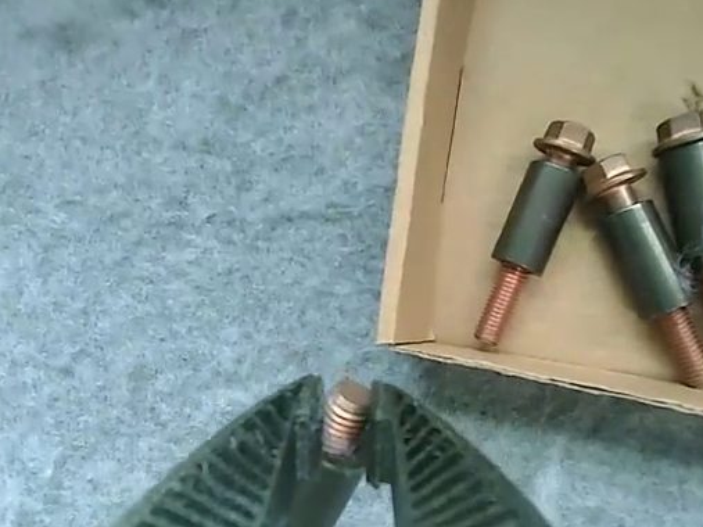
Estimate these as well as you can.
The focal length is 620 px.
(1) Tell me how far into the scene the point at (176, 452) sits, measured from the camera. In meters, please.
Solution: 0.241 m
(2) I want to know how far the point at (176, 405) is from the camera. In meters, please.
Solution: 0.242 m
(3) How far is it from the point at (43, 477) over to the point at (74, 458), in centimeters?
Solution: 1.7 cm
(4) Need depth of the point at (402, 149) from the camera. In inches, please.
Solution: 7.2 in
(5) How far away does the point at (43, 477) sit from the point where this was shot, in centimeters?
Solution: 25.9 cm
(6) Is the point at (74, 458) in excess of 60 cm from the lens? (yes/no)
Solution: no
